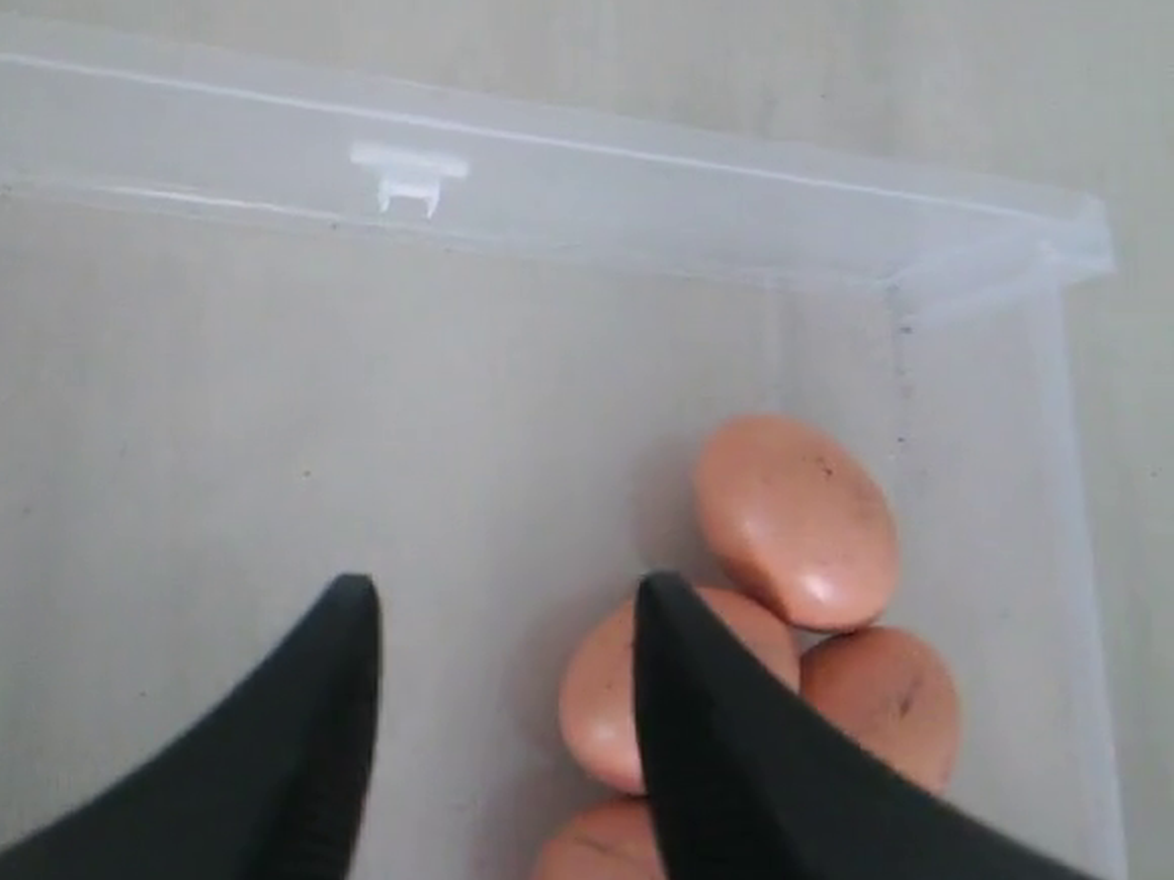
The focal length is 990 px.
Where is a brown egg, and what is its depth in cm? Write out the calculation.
Position in the image: (798, 524)
Edge pixels: (711, 437), (883, 609)
Apparent size = √((883 − 711)² + (609 − 437)²) = 243 px
Real size ≈ 5.8 cm
Distance = focal length × real size / apparent size = 990 × 5.8 / 243 = 23.6 cm
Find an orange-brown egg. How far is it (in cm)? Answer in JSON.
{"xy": [879, 682], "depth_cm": 23.7}
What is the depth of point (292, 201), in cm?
26.4
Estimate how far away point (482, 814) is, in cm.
24.4
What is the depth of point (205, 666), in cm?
23.3
